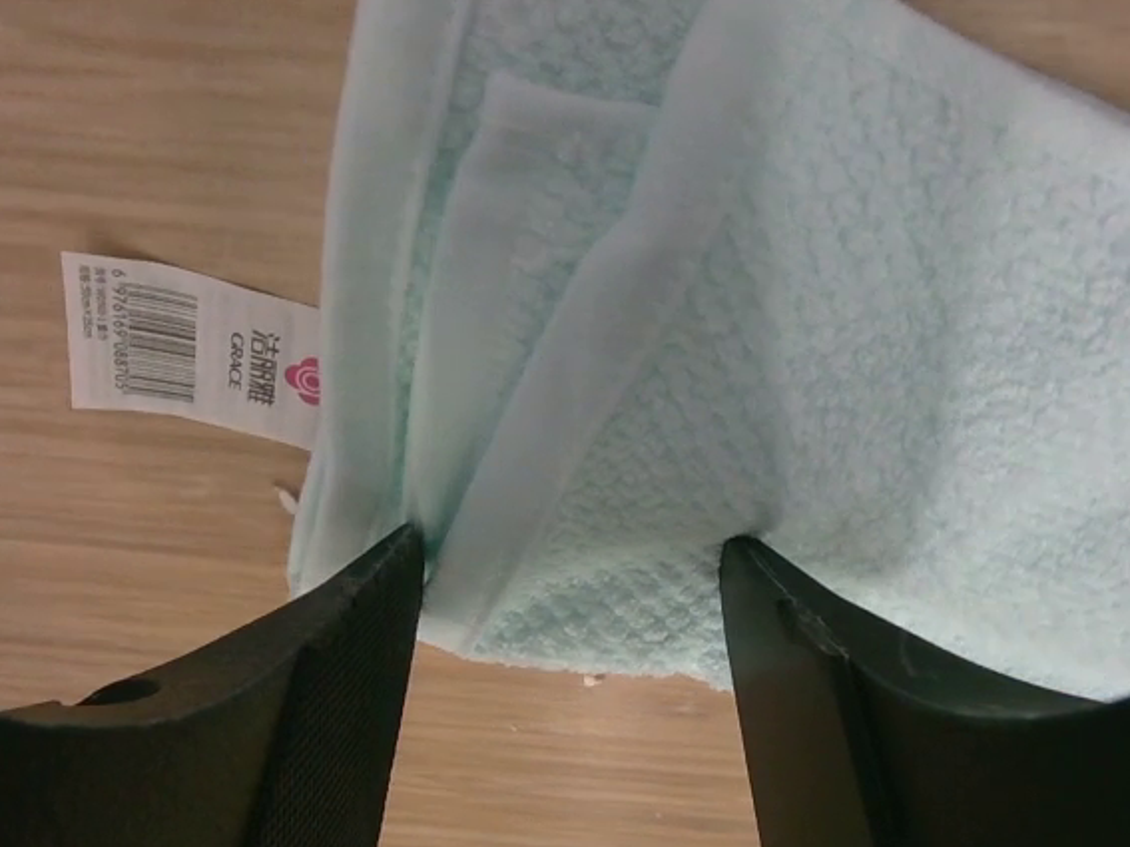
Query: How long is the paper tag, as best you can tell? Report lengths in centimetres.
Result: 4.3 cm.
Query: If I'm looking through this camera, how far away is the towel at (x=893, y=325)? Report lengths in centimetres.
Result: 12.3 cm.
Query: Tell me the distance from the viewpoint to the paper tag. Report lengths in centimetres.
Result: 13.4 cm.
